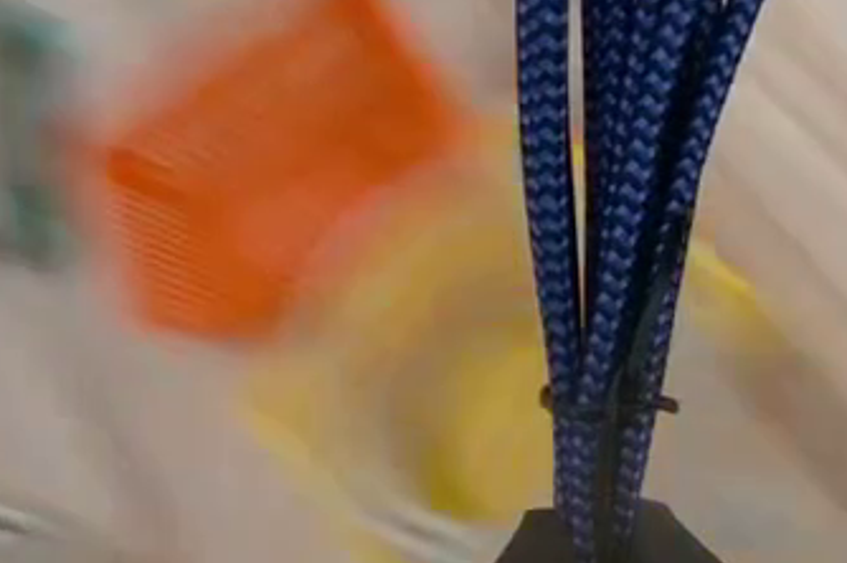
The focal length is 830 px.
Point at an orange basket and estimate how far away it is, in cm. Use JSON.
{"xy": [313, 110], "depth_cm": 39.3}
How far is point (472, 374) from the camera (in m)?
0.35
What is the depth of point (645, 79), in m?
0.09
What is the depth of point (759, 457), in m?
0.31
